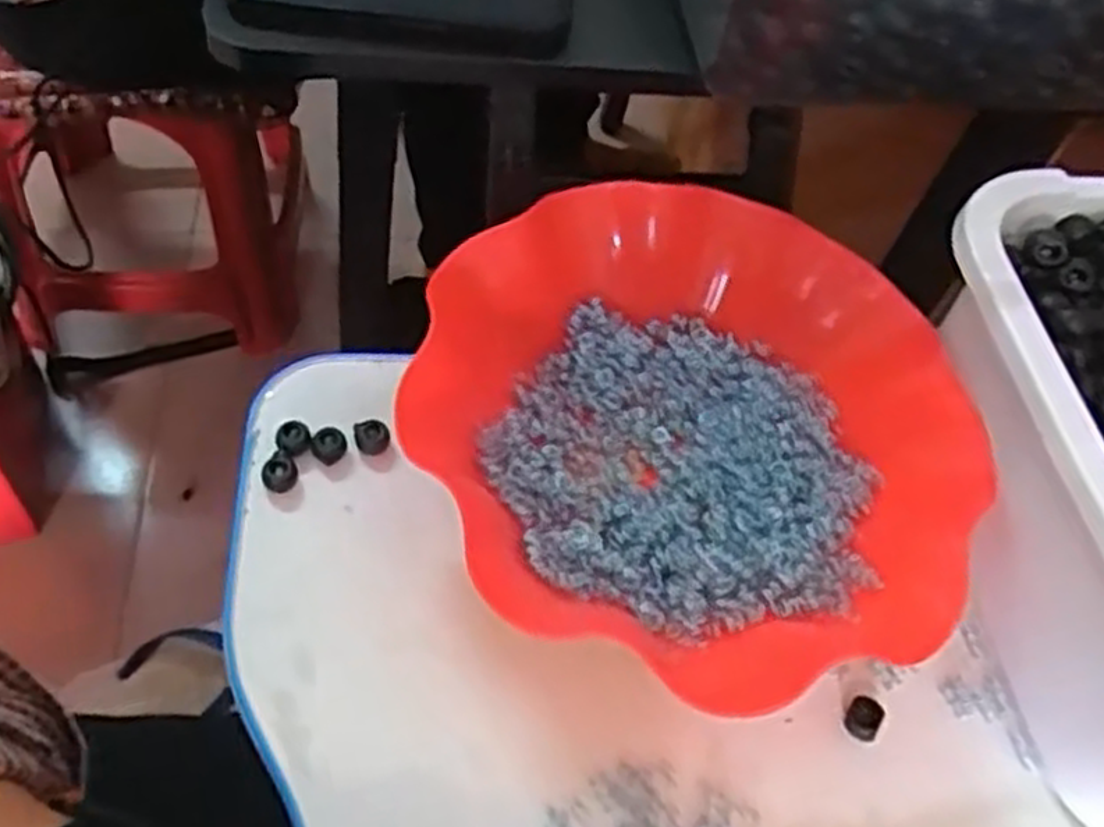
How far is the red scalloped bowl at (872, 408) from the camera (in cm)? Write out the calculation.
Endpoints: (396, 442), (991, 442)
Physical size ≈ 25.0 cm
Size in the image = 991 − 396 = 595 px
Focal length ≈ 990 px
Depth = focal length × physical size ÷ size in the image = 990 × 25.0 ÷ 595 = 41.6 cm
